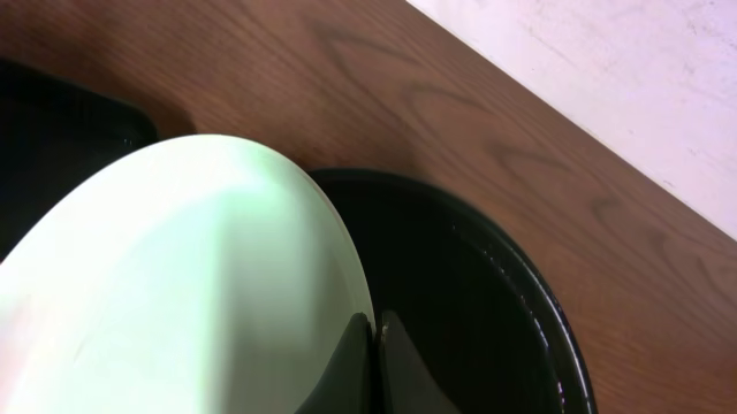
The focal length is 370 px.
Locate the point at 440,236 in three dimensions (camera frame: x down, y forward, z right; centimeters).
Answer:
(2.5, 30.6, 6.2)

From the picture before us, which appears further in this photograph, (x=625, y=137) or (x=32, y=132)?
(x=625, y=137)

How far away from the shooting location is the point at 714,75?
0.333 metres

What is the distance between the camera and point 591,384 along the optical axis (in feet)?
0.973

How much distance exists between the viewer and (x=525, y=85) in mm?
413

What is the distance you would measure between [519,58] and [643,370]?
0.334 meters

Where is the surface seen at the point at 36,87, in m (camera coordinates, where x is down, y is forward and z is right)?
(-0.070, 0.219, -0.195)

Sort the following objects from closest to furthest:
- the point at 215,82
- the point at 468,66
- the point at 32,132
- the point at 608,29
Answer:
the point at 32,132 → the point at 215,82 → the point at 608,29 → the point at 468,66

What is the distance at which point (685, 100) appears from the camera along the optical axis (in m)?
0.360

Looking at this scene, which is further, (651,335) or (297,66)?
(651,335)

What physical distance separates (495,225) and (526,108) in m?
0.169

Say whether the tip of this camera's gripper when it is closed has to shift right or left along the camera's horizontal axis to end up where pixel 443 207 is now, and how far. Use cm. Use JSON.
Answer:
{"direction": "right", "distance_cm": 6.4}

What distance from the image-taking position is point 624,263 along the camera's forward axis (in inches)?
15.46

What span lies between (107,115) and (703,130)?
1.725ft

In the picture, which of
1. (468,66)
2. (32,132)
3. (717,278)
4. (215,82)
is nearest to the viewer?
(32,132)

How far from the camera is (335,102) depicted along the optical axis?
31.3 cm

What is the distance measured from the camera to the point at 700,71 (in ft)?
1.100

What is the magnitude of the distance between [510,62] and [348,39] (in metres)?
0.181

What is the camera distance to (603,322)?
35.6 centimetres

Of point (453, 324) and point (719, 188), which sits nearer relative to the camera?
point (453, 324)

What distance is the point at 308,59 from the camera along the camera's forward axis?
1.035 ft

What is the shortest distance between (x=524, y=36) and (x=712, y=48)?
0.152 meters

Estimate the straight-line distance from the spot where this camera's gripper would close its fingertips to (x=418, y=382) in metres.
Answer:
0.034

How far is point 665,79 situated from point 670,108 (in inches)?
1.47

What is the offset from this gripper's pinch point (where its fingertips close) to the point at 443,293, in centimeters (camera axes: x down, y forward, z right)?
(3.4, 19.7, 6.2)

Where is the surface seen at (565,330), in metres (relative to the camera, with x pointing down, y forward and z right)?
(0.102, 0.303, 0.164)

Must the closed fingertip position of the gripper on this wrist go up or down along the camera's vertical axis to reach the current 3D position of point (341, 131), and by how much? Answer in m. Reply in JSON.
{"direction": "up", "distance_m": 0.095}
